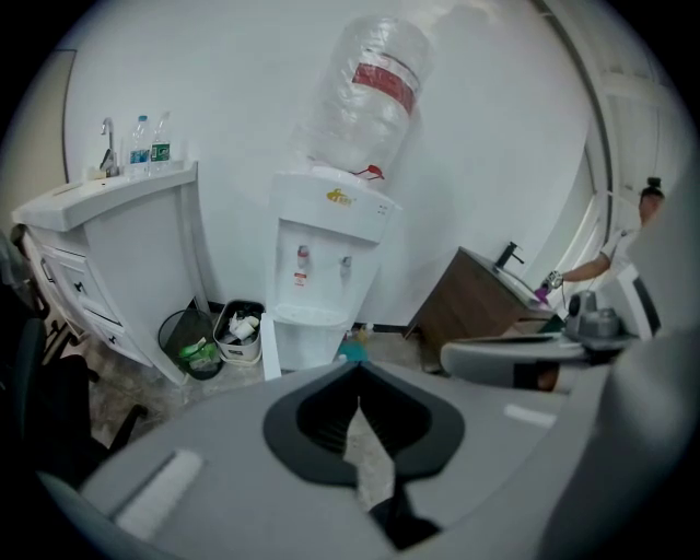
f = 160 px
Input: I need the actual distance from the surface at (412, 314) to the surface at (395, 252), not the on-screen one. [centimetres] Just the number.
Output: 51.0
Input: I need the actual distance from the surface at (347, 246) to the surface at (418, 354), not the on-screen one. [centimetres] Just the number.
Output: 99.8
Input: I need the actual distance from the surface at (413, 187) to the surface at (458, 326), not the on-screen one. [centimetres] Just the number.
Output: 69.3
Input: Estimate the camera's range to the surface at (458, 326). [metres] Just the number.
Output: 0.744
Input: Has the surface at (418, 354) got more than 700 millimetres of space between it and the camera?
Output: yep
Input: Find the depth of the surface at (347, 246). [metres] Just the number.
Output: 0.406
